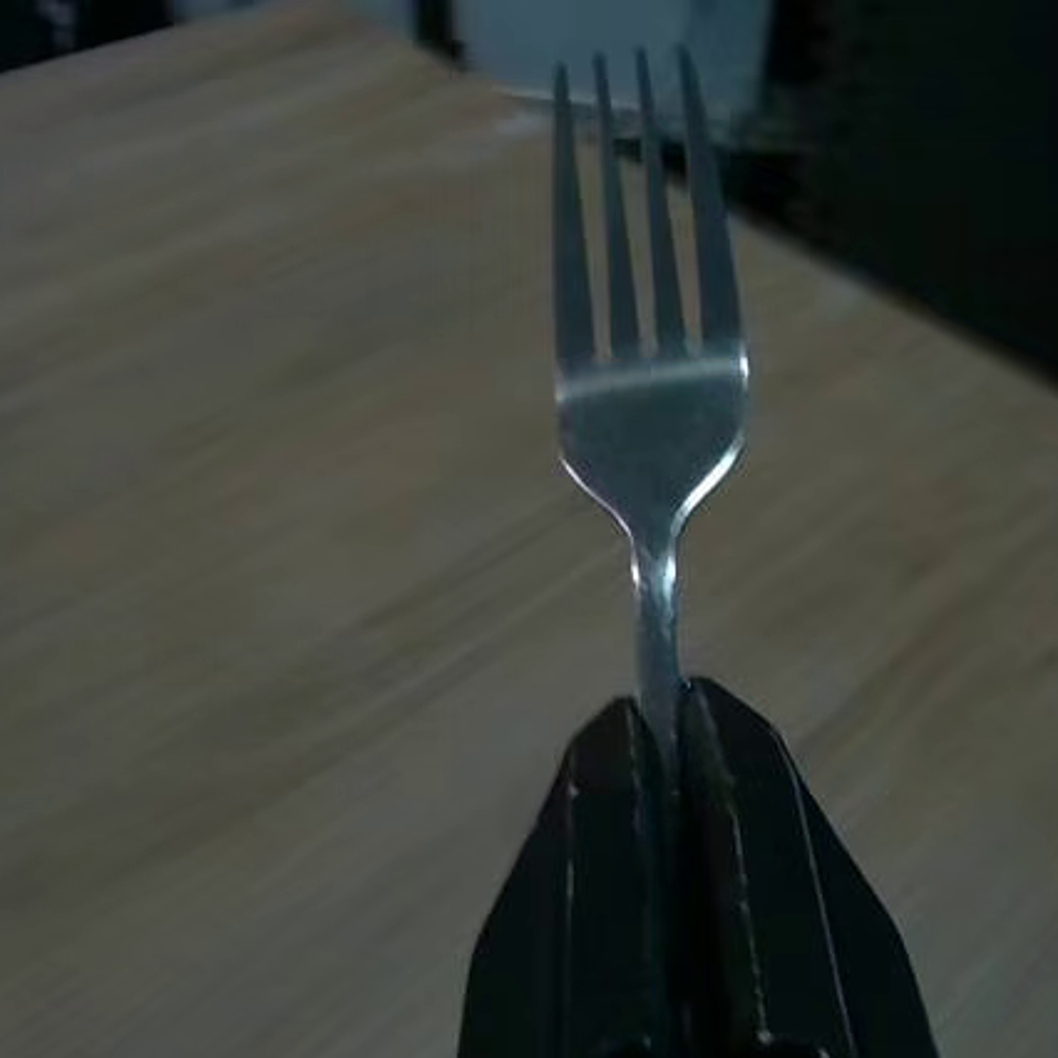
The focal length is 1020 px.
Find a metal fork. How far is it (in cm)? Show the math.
Position in the image: (651, 411)
Edge pixels: (560, 416), (744, 411)
Size in the image = sqrt((744 - 560)**2 + (416 - 411)**2) = 184 px
True size ~ 2.3 cm
Depth = focal length * true size / size in the image = 1020 * 2.3 / 184 = 12.8 cm
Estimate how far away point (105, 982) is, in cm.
22.6
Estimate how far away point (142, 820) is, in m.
0.251
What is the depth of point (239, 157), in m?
0.465
